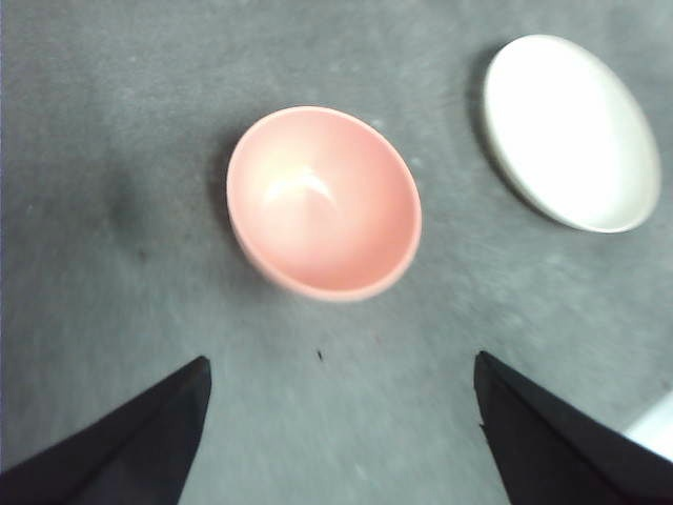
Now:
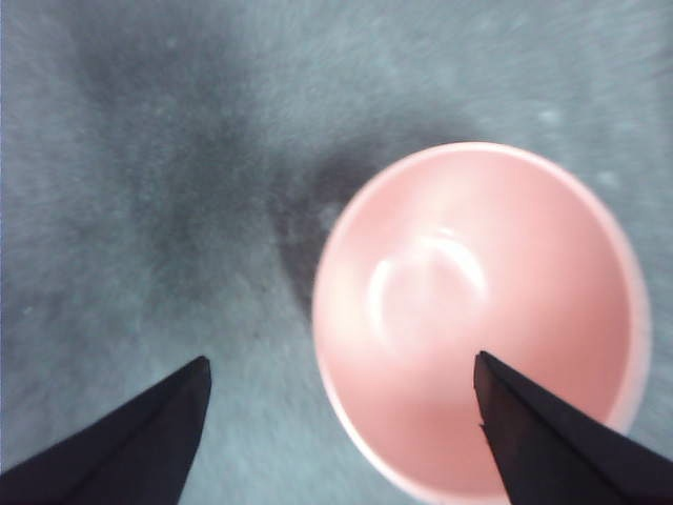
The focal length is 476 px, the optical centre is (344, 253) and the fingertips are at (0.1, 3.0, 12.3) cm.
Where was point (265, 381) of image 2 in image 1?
[194, 265]
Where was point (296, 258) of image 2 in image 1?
[214, 191]
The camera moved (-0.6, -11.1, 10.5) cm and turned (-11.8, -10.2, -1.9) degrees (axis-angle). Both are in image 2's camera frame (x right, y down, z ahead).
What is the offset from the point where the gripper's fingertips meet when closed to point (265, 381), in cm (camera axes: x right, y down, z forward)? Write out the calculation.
Match in image 1: (194, 265)
Lens distortion: small
Without the rotation = (194, 265) rotated by (11.8, 10.2, 1.9) degrees = (283, 164)
Disparity in y = 164 - 381 = -217 px
Pixels from centre = 164 - 253 = -89 px
Depth = (focal length * move down - pixels from centre * move ahead) / disparity = (476 * (-11.1) - (-89) * 10.5) / (-217) = (-5283.6 - (-934.5)) / (-217) = -4349.1 / (-217) = 20.0 cm
Right of the camera = (x - centre x) * depth / focal length = (265 - 344) * 20.0 / 476 = -3.3 cm
Down from the camera = (y - centre y) * depth / focal length = (381 - 253) * 20.0 / 476 = 5.4 cm
From the fingertips = (right, down, depth) - fingertips = (-3.3, 5.4, 20.0) - (0.1, 3.0, 12.3) = (-3.4, 2.4, 7.7) cm
Between the fingers? no
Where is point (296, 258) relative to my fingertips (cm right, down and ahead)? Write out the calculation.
Match in image 1: (214, 191)
Lens distortion: small
Without the rotation = (214, 191) rotated by (11.8, 10.2, 1.9) degrees = (302, 88)
Disparity in y = 88 - 258 = -170 px
Pixels from centre = 88 - 253 = -165 px
Depth = (focal length * move down - pixels from centre * move ahead) / disparity = (476 * (-11.1) - (-165) * 10.5) / (-170) = (-5283.6 - (-1732.5)) / (-170) = -3551.1 / (-170) = 20.9 cm
Right of the camera = (x - centre x) * depth / focal length = (296 - 344) * 20.9 / 476 = -2.1 cm
Down from the camera = (y - centre y) * depth / focal length = (258 - 253) * 20.9 / 476 = 0.2 cm
From the fingertips = (right, down, depth) - fingertips = (-2.1, 0.2, 20.9) - (0.1, 3.0, 12.3) = (-2.2, -2.8, 8.6) cm
Between the fingers? no
